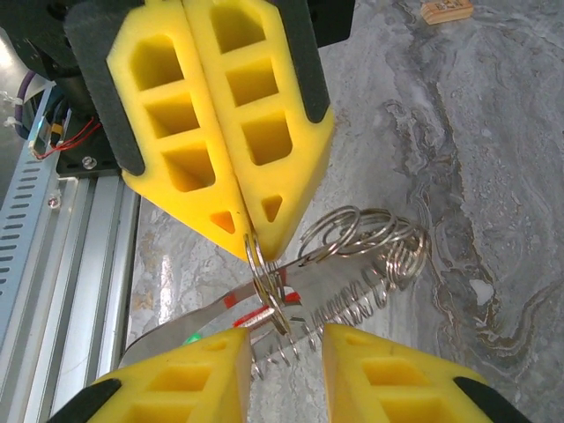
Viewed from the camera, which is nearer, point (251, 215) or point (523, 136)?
point (251, 215)

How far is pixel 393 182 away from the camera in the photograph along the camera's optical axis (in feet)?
1.11

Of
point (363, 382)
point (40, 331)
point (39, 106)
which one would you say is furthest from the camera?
point (39, 106)

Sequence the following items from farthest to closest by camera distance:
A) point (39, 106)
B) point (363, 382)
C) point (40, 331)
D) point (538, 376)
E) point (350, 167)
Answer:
point (39, 106) → point (350, 167) → point (40, 331) → point (538, 376) → point (363, 382)

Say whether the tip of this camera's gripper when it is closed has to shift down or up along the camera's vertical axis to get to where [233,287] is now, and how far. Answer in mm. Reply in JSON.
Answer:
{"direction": "down", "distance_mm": 29}

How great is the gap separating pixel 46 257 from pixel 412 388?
13.43 inches

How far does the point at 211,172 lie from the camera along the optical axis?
3.56 inches

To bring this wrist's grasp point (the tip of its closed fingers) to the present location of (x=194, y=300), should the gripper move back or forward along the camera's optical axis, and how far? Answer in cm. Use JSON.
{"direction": "forward", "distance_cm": 19.1}

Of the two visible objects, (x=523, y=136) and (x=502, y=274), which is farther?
(x=523, y=136)

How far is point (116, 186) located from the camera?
345mm

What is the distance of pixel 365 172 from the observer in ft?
1.13

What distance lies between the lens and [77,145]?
358mm

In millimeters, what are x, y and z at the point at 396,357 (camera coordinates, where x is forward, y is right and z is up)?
(72, 24, -30)

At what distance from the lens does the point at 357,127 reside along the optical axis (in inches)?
14.71

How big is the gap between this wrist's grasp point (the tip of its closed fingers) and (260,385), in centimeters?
18.5

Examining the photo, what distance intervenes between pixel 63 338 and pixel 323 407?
21.0 cm

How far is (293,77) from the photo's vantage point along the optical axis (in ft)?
0.25

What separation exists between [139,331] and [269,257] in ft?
0.77

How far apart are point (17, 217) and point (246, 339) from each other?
1.137ft

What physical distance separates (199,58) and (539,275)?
0.33m

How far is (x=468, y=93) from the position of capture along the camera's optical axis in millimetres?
395

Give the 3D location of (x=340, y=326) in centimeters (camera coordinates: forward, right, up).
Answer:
(8.8, 1.5, -2.9)

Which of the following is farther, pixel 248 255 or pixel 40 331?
pixel 40 331

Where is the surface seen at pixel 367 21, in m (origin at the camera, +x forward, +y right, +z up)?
(0.468, 0.116, 0.261)

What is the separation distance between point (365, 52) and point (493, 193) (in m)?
0.23

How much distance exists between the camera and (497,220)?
0.32m

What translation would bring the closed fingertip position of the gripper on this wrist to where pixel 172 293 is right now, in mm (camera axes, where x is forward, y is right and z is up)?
(195, -94, -33)
